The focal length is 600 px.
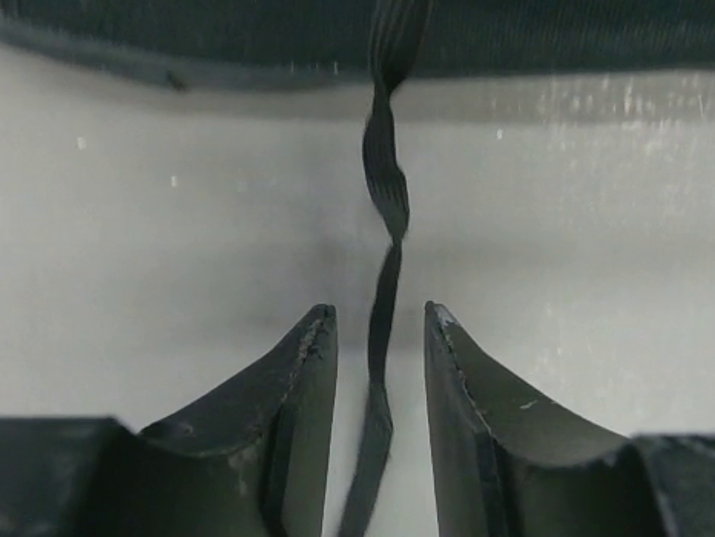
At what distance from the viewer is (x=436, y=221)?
6.24 inches

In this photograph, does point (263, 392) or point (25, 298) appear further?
point (25, 298)

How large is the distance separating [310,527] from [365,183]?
0.09m

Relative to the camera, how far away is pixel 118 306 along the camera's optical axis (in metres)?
0.18

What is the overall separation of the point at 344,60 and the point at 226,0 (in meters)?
0.03

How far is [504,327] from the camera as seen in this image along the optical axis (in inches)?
6.49

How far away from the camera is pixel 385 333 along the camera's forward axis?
17.0 centimetres

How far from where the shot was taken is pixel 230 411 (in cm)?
8.3

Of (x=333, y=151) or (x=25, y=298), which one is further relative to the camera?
(x=25, y=298)

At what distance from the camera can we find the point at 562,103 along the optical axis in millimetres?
146

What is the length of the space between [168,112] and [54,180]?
0.04 m

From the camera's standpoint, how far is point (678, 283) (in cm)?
15.5

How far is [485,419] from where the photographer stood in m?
0.08

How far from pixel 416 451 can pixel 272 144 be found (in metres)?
0.10

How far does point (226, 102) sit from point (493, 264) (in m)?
0.08

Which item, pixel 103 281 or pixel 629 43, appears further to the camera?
pixel 103 281

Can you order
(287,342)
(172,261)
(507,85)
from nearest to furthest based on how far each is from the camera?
1. (287,342)
2. (507,85)
3. (172,261)

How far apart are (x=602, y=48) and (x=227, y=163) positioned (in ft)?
0.32

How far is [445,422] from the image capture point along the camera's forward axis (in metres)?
0.10

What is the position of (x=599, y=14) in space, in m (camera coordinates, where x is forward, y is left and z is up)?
(0.099, -0.041, 0.043)

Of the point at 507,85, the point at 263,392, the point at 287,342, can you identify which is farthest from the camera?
the point at 507,85

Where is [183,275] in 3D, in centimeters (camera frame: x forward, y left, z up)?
(17.3, 5.0, -0.2)

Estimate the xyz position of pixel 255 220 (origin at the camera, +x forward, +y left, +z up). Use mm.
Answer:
(165, 28, 13)
